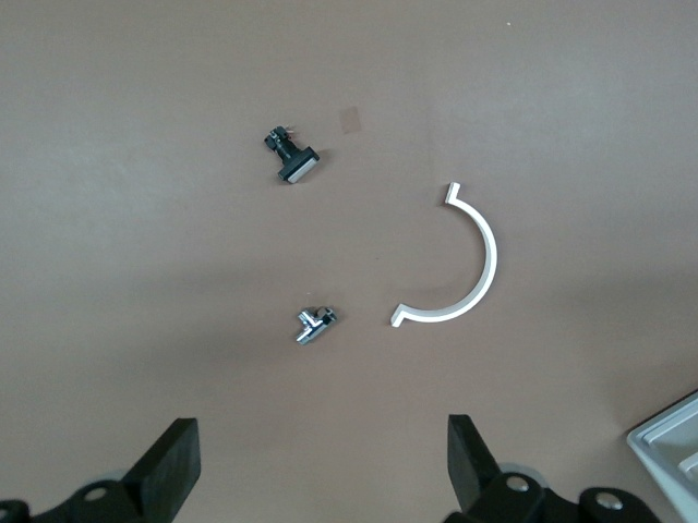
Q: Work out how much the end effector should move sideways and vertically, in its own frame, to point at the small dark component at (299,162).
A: Left 53 mm, then up 155 mm.
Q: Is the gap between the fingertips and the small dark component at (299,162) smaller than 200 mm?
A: Nope.
